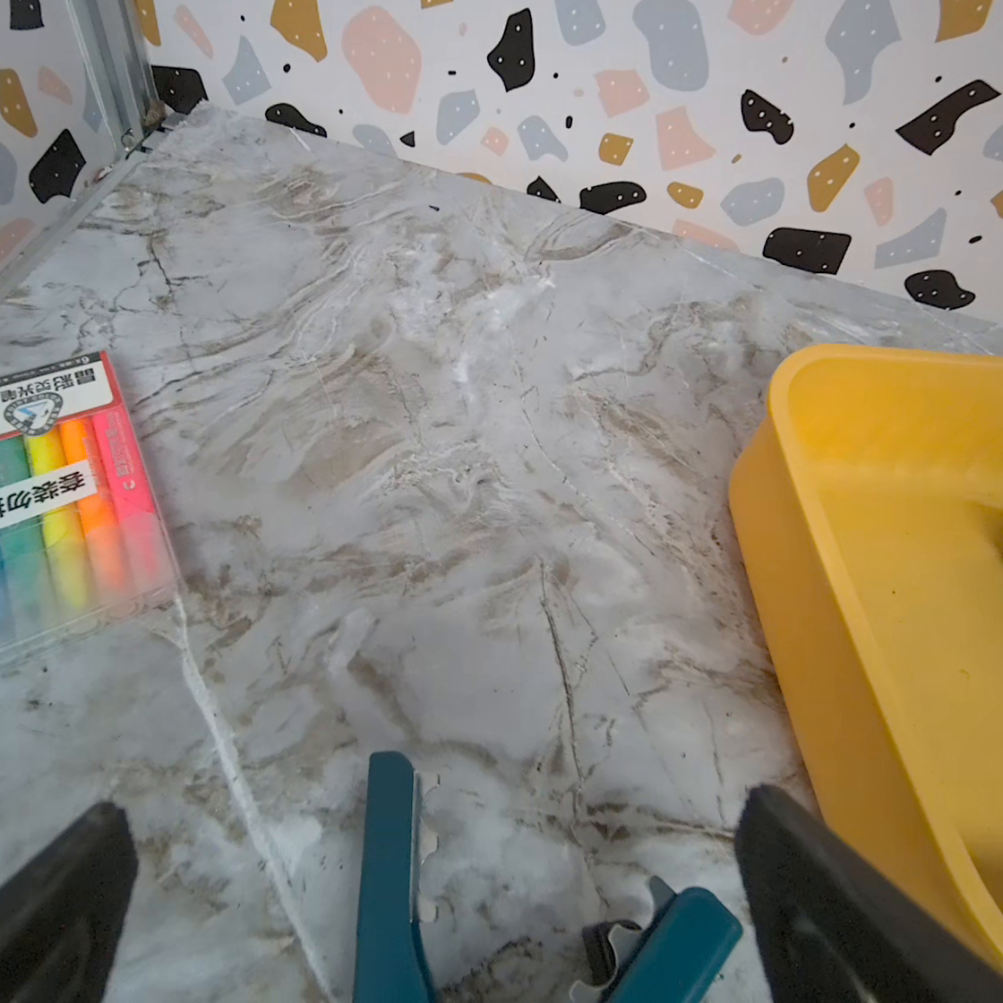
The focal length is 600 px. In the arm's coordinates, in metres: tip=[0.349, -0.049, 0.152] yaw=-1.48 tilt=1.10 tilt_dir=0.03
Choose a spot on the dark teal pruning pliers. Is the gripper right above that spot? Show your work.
Dark teal pruning pliers: pixel (657, 964)
Going straight down, the gripper lands at: (378, 891)
Error right in the picture ≈ 0.076 m
Error up in the picture ≈ -0.018 m
Picture right, in the arm's axes = (cos(yaw), sin(yaw)) = (cos(-1.48), sin(-1.48)) = (0.091, -0.996)
Picture up, in the arm's axes = (-sin(yaw), cos(yaw)) = (0.996, 0.091)
Move = error right · picture right + error up · picture up = 0.076 · (0.091, -0.996) + (-0.018) · (0.996, 0.091) = (-0.011, -0.077) m
Target = tip + move = (0.349, -0.049) + (-0.011, -0.077) = (0.338, -0.126) m
Length of the move = √((-0.011)² + (-0.077)²) = 0.078 m
Lined up (within 0.02 m)? 0.078 ≥ 0.02, so no
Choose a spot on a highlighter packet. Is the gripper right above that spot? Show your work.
Highlighter packet: pixel (42, 542)
Going straight down, the gripper lands at: (378, 891)
Error right in the picture ≈ -0.142 m
Error up in the picture ≈ 0.113 m
Picture right, in the arm's axes = (cos(yaw), sin(yaw)) = (cos(-1.48), sin(-1.48)) = (0.091, -0.996)
Picture up, in the arm's axes = (-sin(yaw), cos(yaw)) = (0.996, 0.091)
Move = error right · picture right + error up · picture up = -0.142 · (0.091, -0.996) + 0.113 · (0.996, 0.091) = (0.100, 0.152) m
Target = tip + move = (0.349, -0.049) + (0.100, 0.152) = (0.449, 0.103) m
Length of the move = √(0.100² + 0.152²) = 0.182 m
Lined up (within 0.02 m)? 0.182 ≥ 0.02, so no
